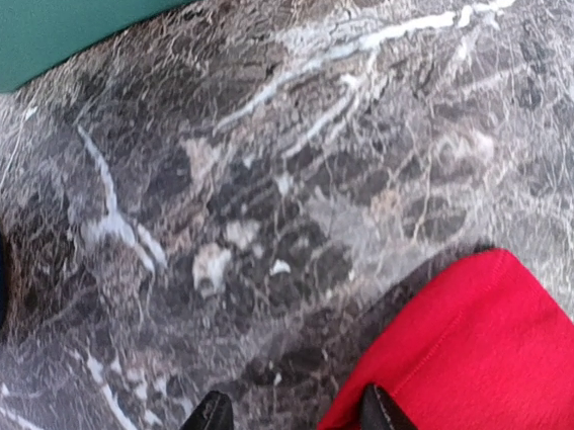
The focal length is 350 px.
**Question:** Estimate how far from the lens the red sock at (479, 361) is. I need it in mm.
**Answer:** 87 millimetres.

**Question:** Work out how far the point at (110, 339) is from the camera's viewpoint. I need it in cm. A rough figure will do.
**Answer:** About 11 centimetres from the camera.

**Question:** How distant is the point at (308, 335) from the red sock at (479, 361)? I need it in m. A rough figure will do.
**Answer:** Roughly 0.05 metres.

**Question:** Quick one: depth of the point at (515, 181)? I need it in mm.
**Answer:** That's 92 millimetres.

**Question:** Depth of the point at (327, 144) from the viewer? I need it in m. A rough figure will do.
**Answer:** It's roughly 0.10 metres from the lens.

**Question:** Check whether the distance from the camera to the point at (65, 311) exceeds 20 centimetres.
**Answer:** no

